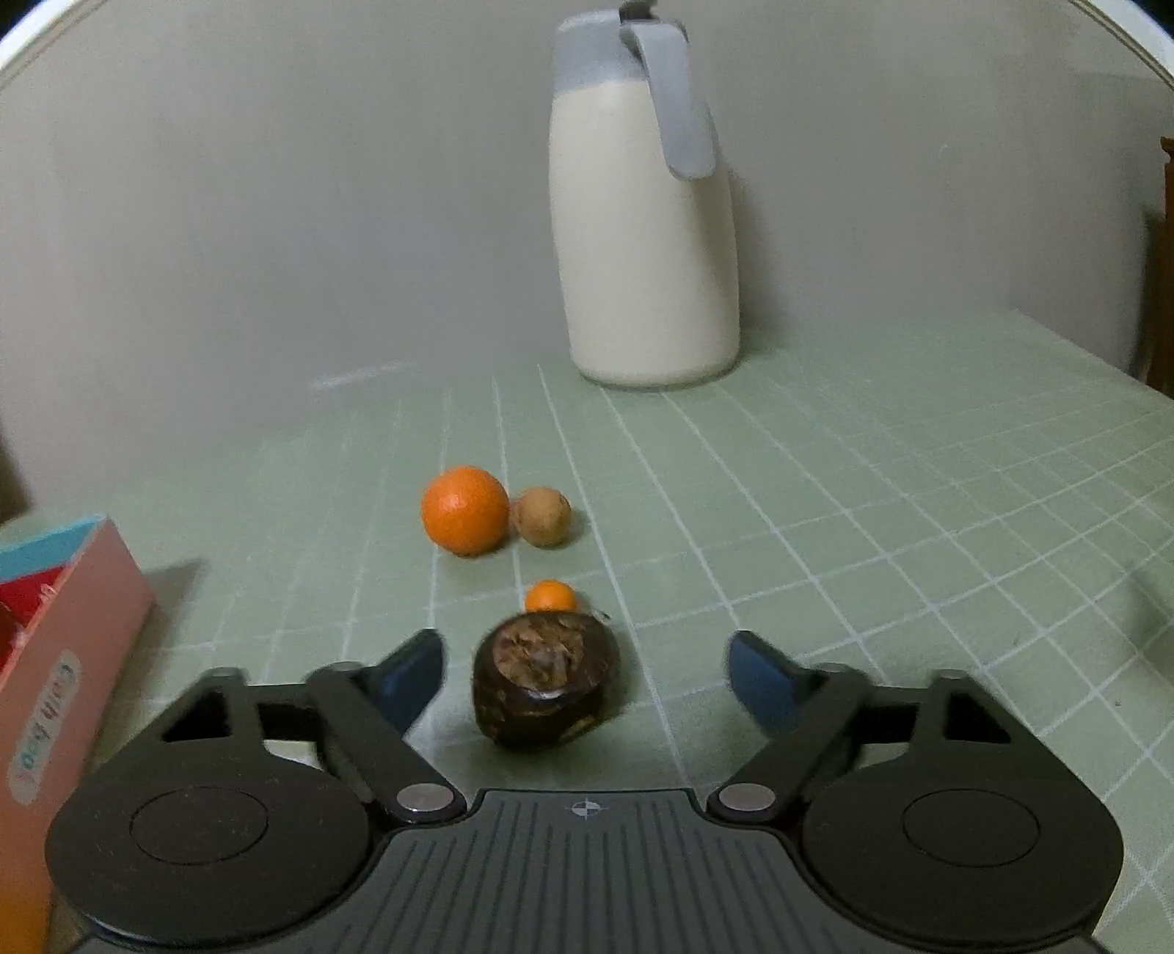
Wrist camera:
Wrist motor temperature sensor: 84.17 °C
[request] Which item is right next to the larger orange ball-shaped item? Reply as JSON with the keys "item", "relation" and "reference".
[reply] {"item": "small tan round item", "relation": "next to", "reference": "larger orange ball-shaped item"}
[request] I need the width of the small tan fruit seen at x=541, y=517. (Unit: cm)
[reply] 2.6 centimeters
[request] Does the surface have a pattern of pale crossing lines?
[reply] Yes, it does.
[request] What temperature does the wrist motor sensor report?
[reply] 84.17 °C
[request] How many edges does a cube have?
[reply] A cube has 12 edges.
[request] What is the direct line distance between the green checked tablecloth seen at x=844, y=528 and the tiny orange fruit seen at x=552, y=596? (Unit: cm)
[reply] 13.4 centimeters
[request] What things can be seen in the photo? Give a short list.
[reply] Cream jug, two orange round items, tan round item, dark brown round item, pink box, black gripper
